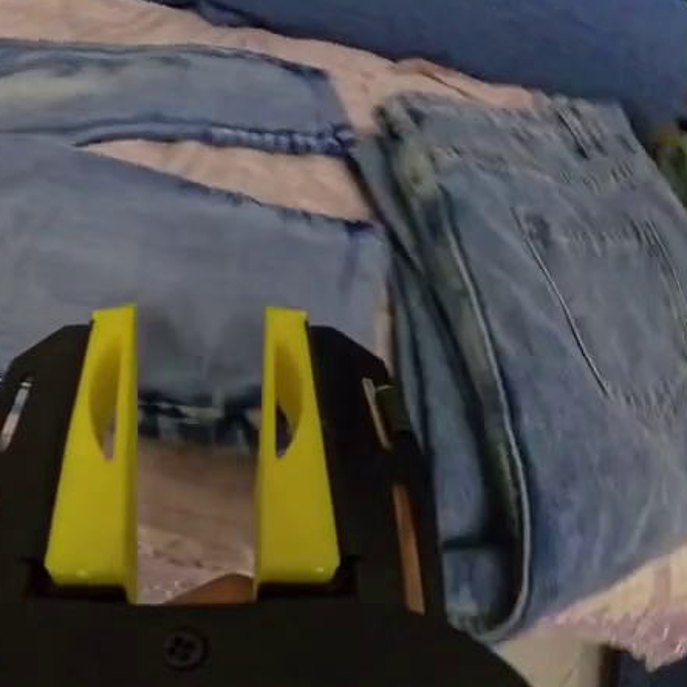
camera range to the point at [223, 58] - 54.1 centimeters.
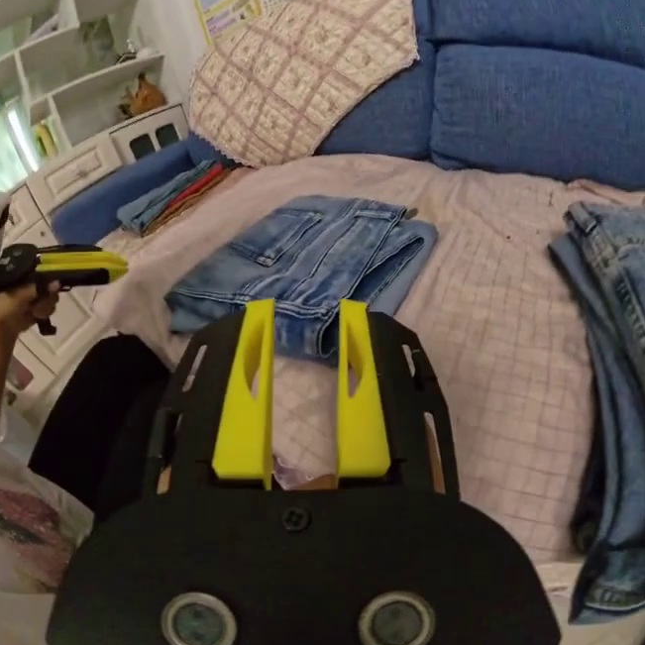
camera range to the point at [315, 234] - 46.8 centimeters.
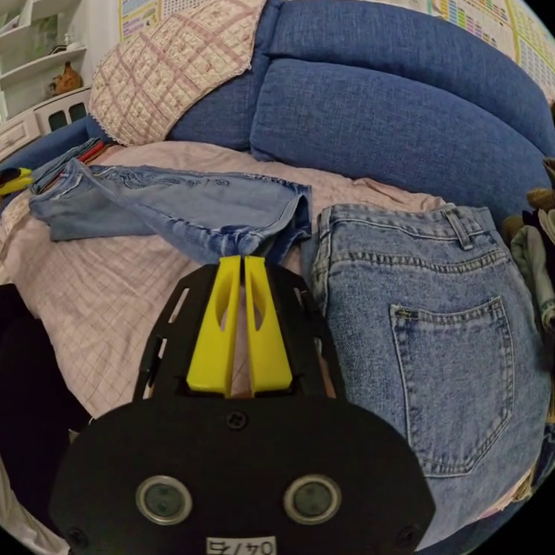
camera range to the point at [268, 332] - 7.9 centimeters.
